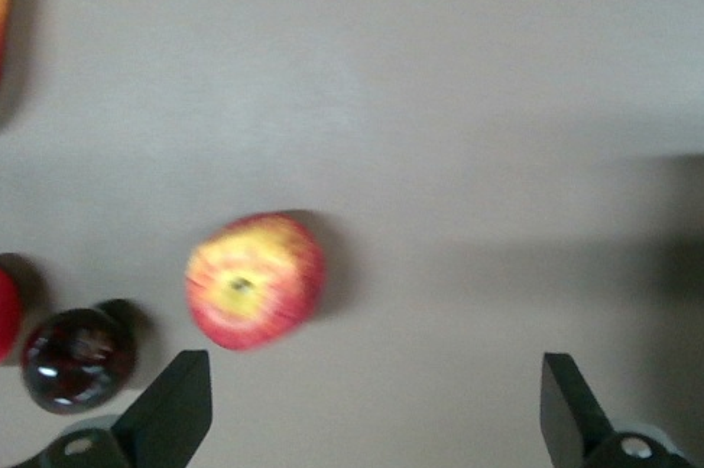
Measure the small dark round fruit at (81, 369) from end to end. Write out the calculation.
Physical span: about 5.7 cm
Edges: (59, 313), (96, 406)
Span in the image = sqrt((96 - 59)^2 + (406 - 313)^2) = 100 px
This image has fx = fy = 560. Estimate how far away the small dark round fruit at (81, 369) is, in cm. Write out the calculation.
Distance from the camera = focal length * physical span / span in the image = 560 * 5.7 / 100 = 31.9 cm
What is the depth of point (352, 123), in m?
0.34
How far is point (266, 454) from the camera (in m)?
0.36
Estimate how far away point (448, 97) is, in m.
0.33
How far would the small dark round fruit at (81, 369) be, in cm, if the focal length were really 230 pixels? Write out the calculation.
Distance from the camera = focal length * physical span / span in the image = 230 * 5.7 / 100 = 13.1 cm
